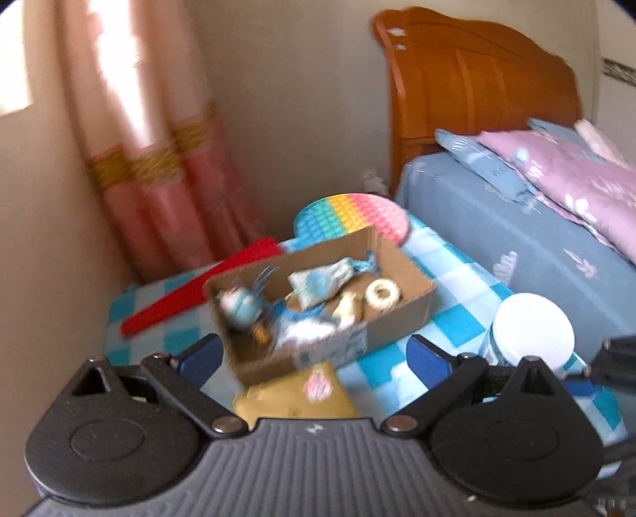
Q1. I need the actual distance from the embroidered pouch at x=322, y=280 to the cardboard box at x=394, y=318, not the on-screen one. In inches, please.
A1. ~4.4 in

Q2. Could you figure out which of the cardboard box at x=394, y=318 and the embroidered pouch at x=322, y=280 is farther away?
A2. the embroidered pouch

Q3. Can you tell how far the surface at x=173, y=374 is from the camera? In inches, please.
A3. ~3.0 in

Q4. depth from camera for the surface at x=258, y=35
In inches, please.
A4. ~30.6 in

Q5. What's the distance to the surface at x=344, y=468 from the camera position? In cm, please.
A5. ~4.5 cm

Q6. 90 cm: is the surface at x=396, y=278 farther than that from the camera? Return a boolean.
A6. false

